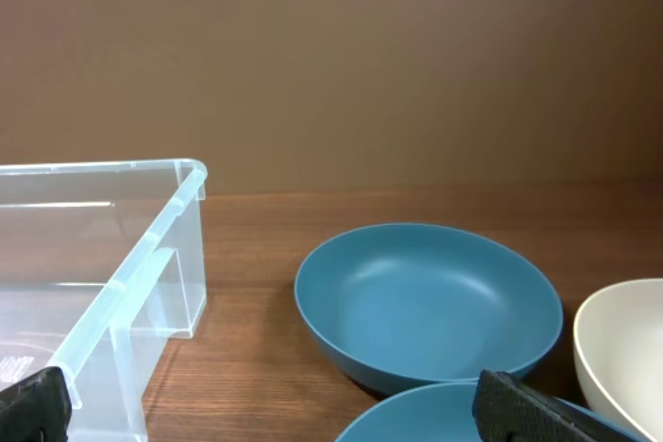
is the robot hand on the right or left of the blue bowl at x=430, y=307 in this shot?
left
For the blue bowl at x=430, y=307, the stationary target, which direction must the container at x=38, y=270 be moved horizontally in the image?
right
